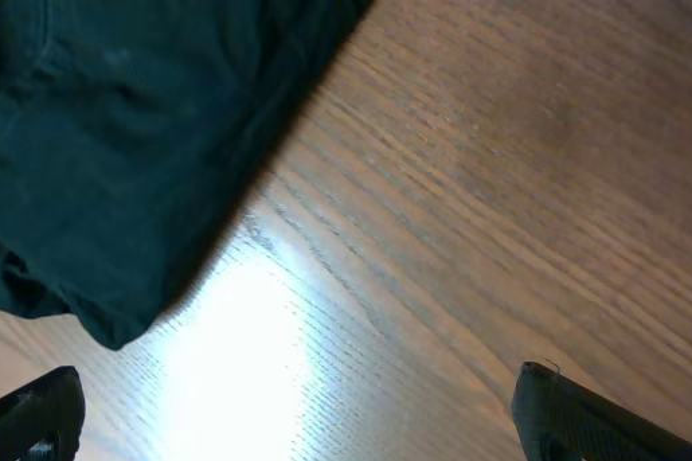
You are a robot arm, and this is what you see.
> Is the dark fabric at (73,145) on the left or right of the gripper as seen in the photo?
left
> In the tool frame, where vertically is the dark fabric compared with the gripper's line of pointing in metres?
up by 0.020
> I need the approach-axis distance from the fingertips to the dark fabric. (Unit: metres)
0.161
